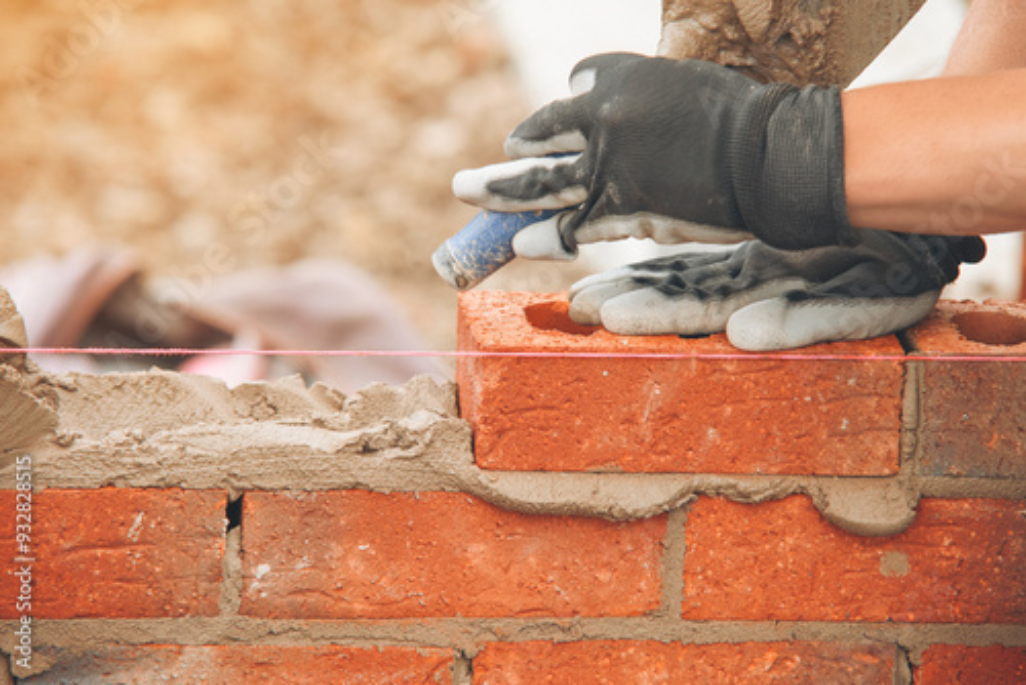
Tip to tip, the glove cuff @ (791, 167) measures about 3 inches.
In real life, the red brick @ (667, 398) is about 8 inches long.
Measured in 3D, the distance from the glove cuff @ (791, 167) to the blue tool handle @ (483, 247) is 6 inches.
